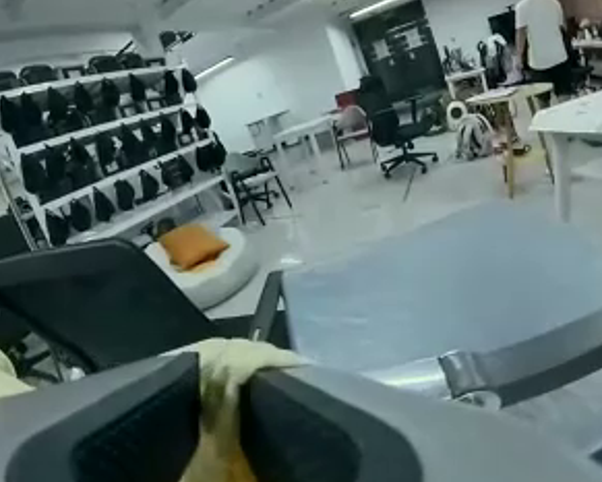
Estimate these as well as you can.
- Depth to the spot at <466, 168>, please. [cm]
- 301.8 cm.
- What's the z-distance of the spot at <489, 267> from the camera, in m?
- 0.594 m.
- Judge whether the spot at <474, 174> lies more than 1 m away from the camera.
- Yes.
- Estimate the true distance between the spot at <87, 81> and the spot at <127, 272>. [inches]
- 97.0 in.
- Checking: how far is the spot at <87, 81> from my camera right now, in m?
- 1.871 m.
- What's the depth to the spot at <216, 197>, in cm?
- 375.0 cm.
